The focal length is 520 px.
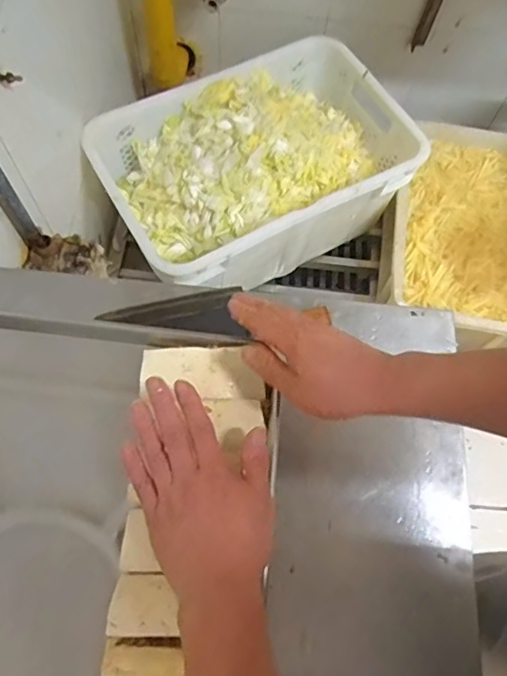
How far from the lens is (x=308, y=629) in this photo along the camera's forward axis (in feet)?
1.977

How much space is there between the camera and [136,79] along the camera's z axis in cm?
159.1

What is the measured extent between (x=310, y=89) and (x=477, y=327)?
768 mm

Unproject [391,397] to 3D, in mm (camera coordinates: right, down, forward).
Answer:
(112, 48, 422)

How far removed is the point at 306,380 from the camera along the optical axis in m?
0.452

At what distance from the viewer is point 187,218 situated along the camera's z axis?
123.5cm

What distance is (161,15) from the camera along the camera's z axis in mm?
1284

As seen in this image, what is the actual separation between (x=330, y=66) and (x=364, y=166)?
0.269 meters

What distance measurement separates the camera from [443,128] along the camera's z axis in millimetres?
1402

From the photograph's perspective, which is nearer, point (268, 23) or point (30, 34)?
point (30, 34)

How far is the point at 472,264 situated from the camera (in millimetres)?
1296

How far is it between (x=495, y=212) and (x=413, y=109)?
0.530 m

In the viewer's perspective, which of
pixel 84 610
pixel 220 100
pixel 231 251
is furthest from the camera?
pixel 220 100

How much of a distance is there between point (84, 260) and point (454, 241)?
91.8 centimetres

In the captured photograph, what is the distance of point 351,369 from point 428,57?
1.456 metres

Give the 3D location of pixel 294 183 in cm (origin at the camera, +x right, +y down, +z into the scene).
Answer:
(9.6, -36.4, 122.8)

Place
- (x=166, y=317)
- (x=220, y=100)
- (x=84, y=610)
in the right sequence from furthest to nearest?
(x=220, y=100)
(x=166, y=317)
(x=84, y=610)

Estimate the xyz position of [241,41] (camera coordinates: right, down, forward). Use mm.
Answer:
(-35, -841, 1480)

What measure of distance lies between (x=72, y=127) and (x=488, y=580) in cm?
113.5

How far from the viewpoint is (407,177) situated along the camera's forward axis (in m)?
1.189

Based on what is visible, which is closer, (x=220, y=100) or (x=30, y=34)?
(x=30, y=34)

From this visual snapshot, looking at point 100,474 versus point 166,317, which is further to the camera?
point 166,317

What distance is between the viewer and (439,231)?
1.320 meters
